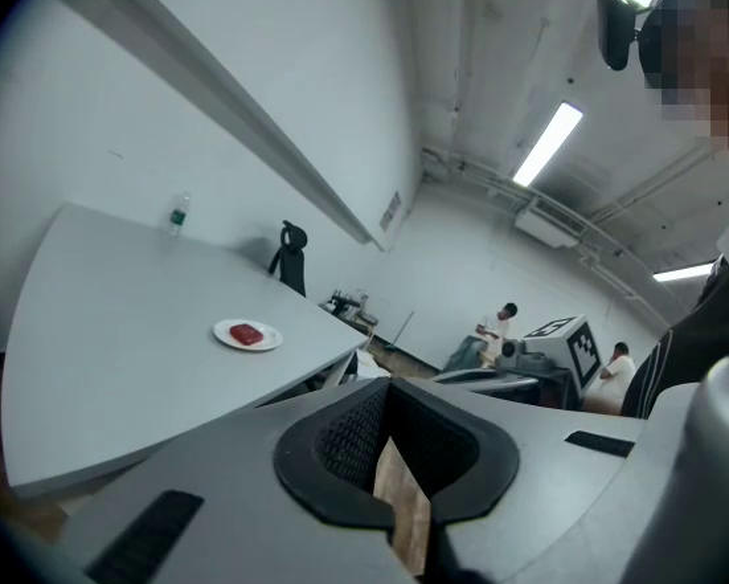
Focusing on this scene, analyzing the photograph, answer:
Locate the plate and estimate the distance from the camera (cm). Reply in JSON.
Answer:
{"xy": [224, 335], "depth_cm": 40.1}

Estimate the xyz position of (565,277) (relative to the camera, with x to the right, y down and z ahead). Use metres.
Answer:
(3.426, -0.208, 2.471)

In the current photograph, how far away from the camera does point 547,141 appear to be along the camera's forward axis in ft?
3.443

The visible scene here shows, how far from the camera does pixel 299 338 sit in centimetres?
60.0

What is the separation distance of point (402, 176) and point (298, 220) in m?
1.705

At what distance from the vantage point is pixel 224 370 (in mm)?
322

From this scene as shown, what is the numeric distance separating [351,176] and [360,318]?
1.928m

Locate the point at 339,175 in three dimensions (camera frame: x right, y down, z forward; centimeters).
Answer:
(-21.2, -91.9, 144.1)

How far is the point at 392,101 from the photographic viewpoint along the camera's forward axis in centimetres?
138.7

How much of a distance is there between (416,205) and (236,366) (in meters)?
3.558

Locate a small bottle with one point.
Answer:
(176,215)

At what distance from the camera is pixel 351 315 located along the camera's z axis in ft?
9.632

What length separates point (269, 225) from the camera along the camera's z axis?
132.9 centimetres

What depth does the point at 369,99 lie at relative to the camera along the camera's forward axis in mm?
1189

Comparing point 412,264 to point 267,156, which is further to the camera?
point 412,264

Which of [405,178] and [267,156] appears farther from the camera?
[405,178]

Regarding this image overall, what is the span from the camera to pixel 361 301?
9.675 ft

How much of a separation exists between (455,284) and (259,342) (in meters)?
3.131

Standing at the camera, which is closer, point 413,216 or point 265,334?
point 265,334
